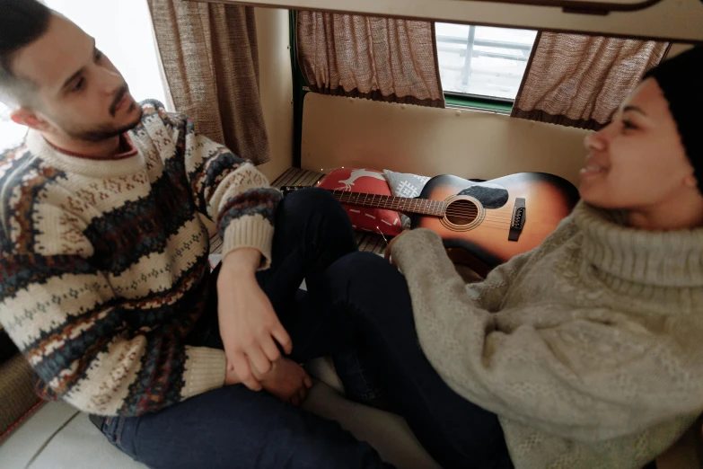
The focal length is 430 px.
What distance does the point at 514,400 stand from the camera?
63 centimetres

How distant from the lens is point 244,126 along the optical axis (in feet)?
5.26

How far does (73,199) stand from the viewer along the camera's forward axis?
68 centimetres

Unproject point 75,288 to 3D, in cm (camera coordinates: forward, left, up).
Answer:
(63, 41, -8)

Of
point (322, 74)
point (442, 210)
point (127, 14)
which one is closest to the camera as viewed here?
point (127, 14)

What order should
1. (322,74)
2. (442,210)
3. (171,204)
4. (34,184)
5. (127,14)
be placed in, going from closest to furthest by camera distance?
(34,184)
(171,204)
(127,14)
(442,210)
(322,74)

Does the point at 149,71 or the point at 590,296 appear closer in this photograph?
the point at 590,296

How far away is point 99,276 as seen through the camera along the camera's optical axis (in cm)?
69

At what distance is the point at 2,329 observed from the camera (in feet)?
2.79

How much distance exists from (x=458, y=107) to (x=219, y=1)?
1.27 meters

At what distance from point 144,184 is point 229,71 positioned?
794 mm

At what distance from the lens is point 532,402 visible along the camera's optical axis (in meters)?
0.61

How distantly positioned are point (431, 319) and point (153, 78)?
1.14 meters

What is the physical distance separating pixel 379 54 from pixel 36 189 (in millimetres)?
1494

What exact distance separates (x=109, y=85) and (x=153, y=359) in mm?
450

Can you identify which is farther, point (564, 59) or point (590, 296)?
point (564, 59)

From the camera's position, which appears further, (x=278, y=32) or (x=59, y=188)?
(x=278, y=32)

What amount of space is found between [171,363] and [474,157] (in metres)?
1.52

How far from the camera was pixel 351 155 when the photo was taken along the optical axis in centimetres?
207

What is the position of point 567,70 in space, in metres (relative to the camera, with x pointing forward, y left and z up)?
(1.61, -0.81, 0.61)

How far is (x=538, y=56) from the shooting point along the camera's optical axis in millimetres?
1605

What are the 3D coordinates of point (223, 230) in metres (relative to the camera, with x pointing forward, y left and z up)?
(0.83, 0.25, 0.01)

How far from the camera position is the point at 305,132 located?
2098mm
